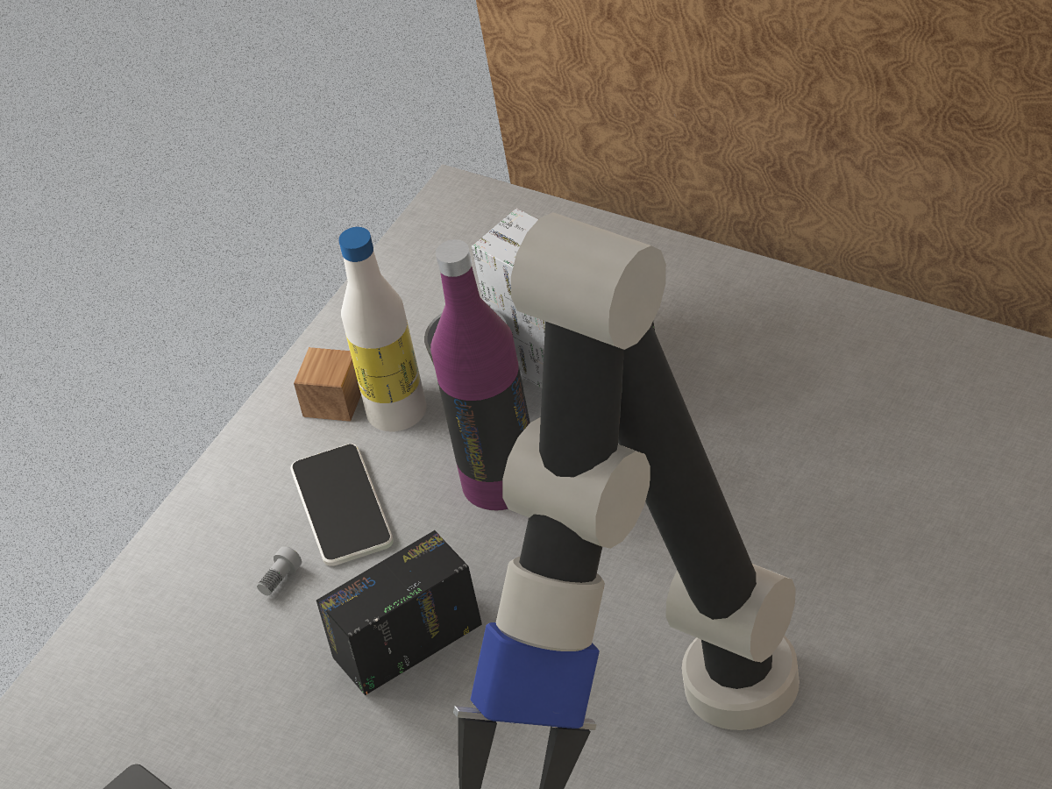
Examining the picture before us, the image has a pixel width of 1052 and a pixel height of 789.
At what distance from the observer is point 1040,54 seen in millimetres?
2763

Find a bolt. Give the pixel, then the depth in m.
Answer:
[280,569], 2.736 m

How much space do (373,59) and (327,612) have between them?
1.850 m

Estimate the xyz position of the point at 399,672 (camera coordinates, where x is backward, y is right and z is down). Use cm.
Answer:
(-264.9, -11.4, 25.1)

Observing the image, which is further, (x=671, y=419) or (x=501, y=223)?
(x=501, y=223)

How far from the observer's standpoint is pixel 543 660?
221.6 centimetres

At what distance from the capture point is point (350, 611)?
260.2 cm

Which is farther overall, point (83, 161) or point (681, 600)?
point (83, 161)

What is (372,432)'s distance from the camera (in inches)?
113.02

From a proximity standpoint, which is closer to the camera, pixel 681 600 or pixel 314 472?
pixel 681 600

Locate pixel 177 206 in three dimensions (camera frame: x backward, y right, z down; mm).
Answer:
(-4150, -493, -266)

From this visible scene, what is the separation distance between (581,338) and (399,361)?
0.729 m

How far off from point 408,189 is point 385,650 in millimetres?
1574

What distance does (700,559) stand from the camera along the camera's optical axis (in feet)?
7.817

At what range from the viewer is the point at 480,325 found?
2631 mm

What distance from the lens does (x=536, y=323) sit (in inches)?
110.53

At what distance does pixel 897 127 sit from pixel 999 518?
45.7 cm

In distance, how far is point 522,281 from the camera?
6.845ft
